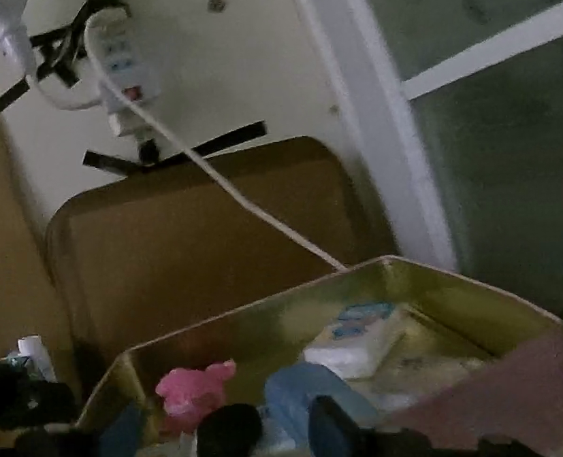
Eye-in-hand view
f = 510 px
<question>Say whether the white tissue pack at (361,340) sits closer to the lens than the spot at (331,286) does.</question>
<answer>Yes</answer>
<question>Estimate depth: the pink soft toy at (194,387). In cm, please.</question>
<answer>It's about 35.1 cm away.</answer>
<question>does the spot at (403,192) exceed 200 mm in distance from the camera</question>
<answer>Yes</answer>
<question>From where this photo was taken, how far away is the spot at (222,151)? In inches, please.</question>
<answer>It's roughly 21.5 in from the lens.</answer>
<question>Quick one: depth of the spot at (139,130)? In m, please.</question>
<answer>Around 0.522 m.</answer>
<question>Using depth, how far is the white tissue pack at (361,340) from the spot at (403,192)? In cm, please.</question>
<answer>Close to 23.8 cm.</answer>
